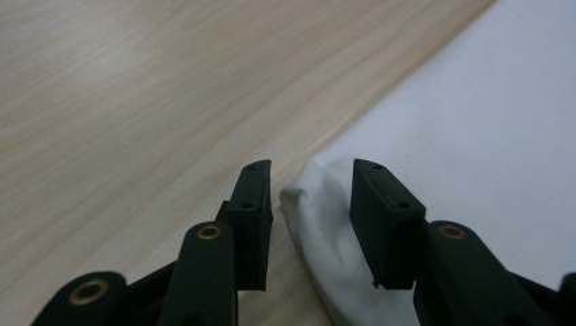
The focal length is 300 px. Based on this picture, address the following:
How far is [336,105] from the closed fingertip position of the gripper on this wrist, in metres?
0.042

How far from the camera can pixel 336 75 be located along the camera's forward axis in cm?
14.1

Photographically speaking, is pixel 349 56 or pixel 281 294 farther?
pixel 349 56

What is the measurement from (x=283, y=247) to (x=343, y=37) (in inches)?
4.31

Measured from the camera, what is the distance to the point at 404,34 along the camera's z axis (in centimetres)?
15.3

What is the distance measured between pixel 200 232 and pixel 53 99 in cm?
11.9

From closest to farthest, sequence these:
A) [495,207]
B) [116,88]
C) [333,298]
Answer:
[333,298]
[495,207]
[116,88]

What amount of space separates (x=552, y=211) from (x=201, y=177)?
141 mm

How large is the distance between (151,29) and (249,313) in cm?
14.4

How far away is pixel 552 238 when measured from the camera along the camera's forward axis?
112 millimetres

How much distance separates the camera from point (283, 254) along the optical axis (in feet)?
0.358

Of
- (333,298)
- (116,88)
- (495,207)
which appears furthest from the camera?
(116,88)

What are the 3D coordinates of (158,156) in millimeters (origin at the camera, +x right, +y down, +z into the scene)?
(-55, -3, 124)

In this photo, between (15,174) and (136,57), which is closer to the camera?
(15,174)

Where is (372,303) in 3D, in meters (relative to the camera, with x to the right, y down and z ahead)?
(0.024, 0.040, 0.084)

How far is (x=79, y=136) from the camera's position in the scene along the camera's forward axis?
0.127 m

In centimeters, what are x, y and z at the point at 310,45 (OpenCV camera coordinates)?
(1.1, -6.0, 14.9)

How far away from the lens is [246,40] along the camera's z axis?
0.492 ft

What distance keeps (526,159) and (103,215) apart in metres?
0.175

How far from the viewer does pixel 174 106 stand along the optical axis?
0.134m

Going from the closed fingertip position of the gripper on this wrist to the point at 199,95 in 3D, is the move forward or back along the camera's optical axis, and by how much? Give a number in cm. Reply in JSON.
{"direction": "forward", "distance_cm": 2.3}

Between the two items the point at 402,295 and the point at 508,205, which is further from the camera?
the point at 508,205

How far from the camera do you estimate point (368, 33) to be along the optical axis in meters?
0.153

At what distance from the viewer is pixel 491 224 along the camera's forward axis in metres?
0.113

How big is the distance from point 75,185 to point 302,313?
0.333 feet

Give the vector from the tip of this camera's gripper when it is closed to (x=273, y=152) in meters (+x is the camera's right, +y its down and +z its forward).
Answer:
(-0.016, -0.012, 0.012)

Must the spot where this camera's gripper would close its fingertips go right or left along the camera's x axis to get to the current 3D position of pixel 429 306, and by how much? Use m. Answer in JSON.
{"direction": "right", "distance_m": 0.022}
